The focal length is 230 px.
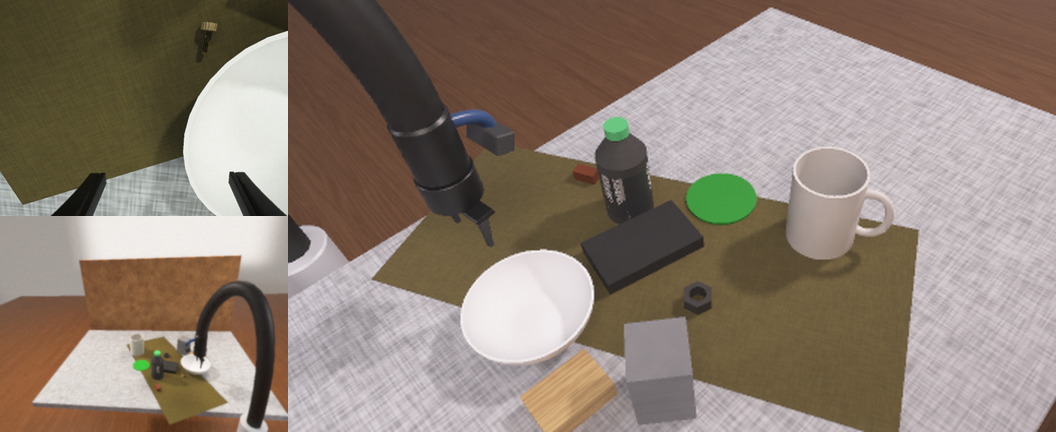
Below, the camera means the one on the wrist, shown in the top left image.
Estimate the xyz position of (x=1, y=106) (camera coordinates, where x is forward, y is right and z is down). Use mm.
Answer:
(205, -120, -1)

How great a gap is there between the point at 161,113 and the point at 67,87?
3.15 inches

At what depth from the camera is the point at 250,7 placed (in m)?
0.163

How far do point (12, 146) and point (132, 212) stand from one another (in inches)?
5.04

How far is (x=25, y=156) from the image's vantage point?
217mm

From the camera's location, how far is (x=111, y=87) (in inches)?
7.50

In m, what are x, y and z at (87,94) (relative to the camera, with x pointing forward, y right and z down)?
(0.194, -0.046, -0.011)

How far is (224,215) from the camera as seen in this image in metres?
0.163

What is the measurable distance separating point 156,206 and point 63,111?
12.5 cm

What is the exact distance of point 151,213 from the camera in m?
0.224

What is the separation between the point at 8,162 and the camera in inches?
8.68

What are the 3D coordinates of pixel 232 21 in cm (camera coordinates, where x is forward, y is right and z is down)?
(16.7, 6.6, -6.4)

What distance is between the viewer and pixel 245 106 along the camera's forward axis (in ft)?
0.590

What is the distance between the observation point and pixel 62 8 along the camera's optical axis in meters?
0.177

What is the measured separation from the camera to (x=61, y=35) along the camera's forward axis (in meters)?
0.183
